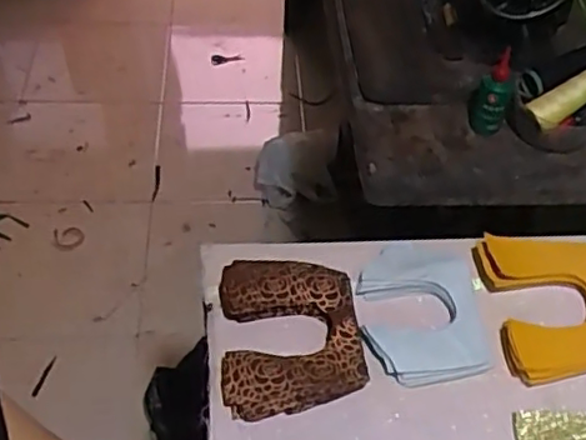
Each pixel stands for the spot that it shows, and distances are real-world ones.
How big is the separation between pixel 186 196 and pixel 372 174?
106.8 cm

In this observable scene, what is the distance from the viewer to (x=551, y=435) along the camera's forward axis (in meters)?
0.66

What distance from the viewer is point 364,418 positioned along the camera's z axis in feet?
2.18

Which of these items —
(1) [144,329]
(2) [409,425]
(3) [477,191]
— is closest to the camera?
(2) [409,425]

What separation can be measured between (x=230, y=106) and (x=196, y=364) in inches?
38.36

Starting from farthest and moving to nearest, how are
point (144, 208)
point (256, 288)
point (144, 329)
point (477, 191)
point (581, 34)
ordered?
point (144, 208)
point (144, 329)
point (581, 34)
point (477, 191)
point (256, 288)

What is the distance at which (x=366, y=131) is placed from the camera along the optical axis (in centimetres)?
96.3

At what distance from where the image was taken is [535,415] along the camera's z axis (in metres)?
0.67

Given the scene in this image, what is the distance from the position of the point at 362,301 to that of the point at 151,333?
971mm

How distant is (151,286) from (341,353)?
3.561ft

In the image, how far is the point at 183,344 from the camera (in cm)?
162.2

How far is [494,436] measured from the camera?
65.3 cm

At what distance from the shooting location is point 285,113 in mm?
2208

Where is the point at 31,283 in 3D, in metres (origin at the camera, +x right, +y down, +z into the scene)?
(-0.607, 0.147, 1.711)

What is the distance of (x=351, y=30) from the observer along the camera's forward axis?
1055 mm

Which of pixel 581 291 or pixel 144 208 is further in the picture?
pixel 144 208

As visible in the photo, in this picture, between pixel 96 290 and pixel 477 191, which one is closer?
pixel 477 191

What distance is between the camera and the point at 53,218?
6.199ft

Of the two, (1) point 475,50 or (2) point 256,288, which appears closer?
(2) point 256,288

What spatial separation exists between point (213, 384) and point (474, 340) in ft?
0.85

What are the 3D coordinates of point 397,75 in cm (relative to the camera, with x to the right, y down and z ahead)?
(14.6, -20.1, 101.0)

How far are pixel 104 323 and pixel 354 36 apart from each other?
919mm

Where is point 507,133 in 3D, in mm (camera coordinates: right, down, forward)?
(282, -114, 946)
